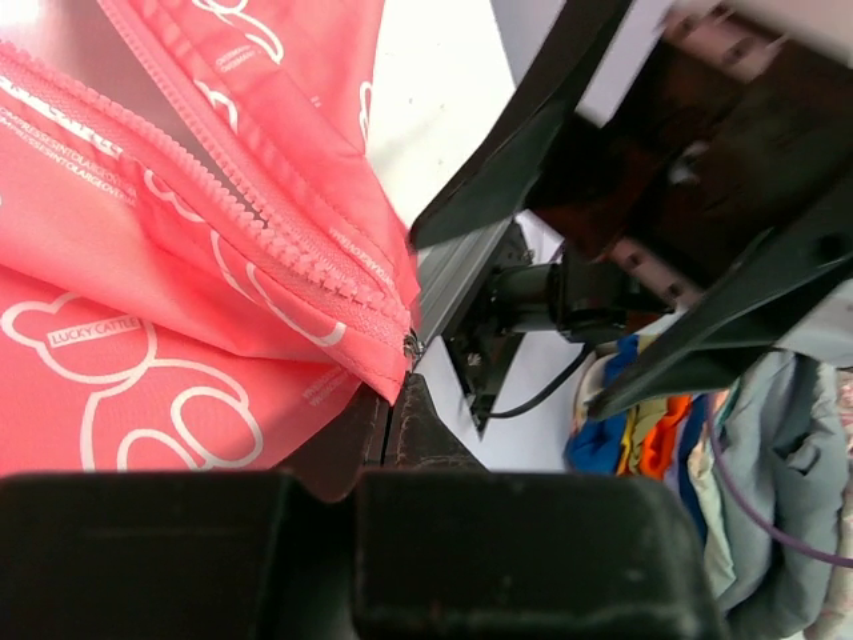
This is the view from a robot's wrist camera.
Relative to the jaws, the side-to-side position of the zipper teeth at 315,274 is 2.1 cm left.
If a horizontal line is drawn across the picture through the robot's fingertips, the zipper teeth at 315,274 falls above it.
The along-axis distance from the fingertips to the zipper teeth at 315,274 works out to 1.5 cm.
